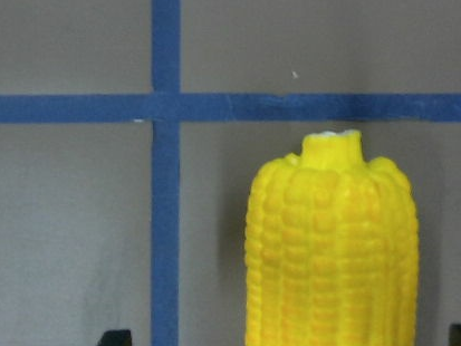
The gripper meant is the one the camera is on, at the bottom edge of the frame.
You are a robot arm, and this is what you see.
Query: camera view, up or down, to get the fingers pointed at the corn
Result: It has to go up to point at the corn.
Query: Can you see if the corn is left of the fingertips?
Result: No.
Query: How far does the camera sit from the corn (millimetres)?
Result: Roughly 141 mm.
